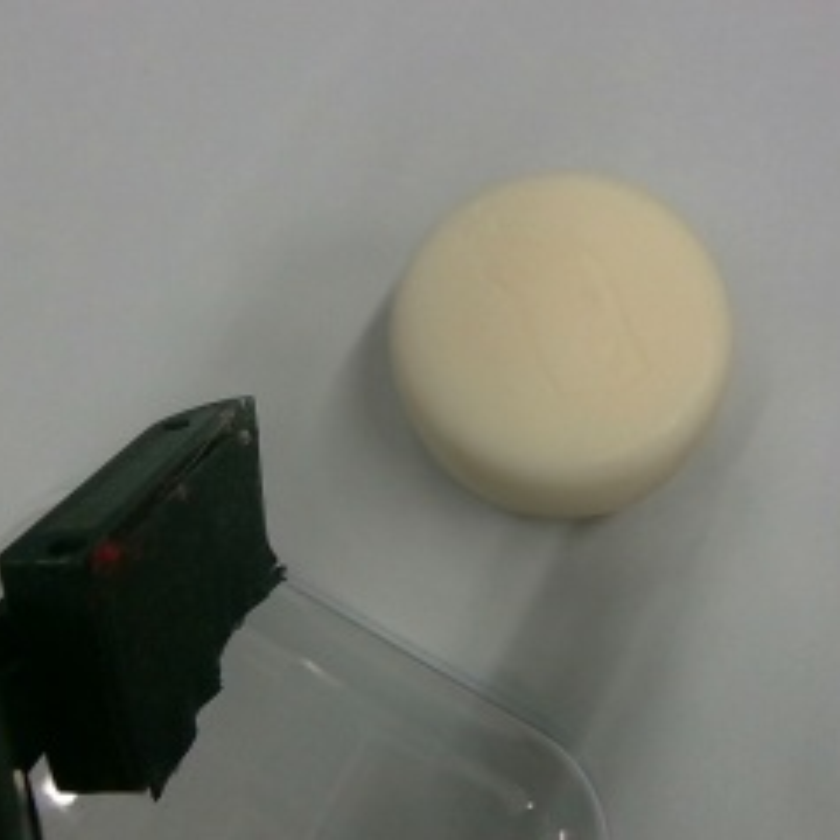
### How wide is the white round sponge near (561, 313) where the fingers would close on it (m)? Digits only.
0.061

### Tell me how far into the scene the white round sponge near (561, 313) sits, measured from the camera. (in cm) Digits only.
13.8

